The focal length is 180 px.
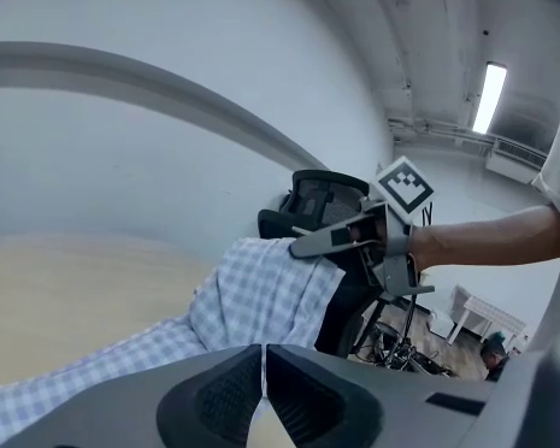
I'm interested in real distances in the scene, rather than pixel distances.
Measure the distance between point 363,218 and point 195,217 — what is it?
1.080m

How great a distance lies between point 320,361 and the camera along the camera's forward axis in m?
0.073

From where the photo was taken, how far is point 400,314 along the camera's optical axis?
2.303m

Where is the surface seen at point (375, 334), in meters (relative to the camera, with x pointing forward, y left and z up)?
(1.499, -0.968, -1.045)

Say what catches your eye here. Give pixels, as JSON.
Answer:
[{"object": "ceiling strip light", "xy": [490, 96]}]

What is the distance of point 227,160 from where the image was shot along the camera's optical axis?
3.830 ft

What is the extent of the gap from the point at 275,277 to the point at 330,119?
1863mm

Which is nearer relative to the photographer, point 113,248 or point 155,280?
point 155,280

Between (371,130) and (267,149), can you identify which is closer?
(267,149)

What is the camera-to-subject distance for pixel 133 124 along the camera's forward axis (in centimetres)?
71.3

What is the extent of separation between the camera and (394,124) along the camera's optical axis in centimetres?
304.2

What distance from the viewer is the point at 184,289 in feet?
1.116

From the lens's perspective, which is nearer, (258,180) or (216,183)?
(216,183)

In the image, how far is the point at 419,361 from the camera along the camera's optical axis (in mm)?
1149

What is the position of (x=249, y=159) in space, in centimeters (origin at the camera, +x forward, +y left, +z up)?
(129.9, 21.0, 47.0)

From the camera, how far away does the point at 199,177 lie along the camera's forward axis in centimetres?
105.1

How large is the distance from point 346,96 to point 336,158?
27.72 inches

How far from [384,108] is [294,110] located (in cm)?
246.6
